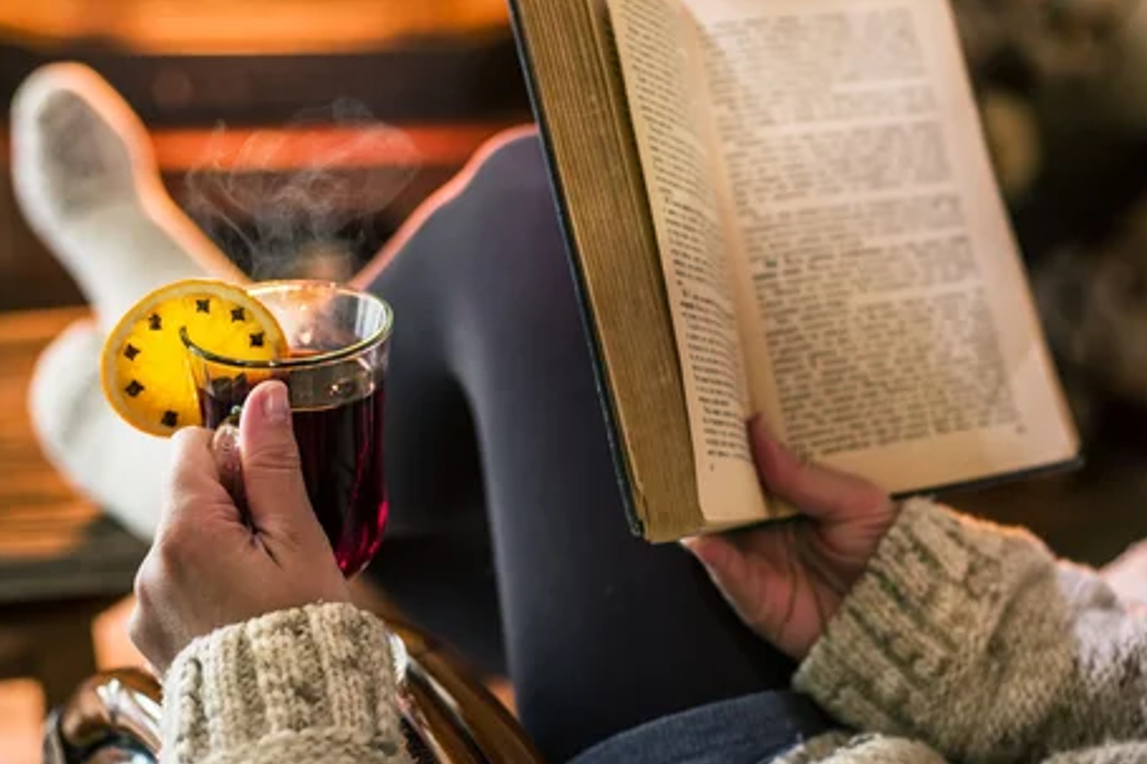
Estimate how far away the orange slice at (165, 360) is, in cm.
68.4
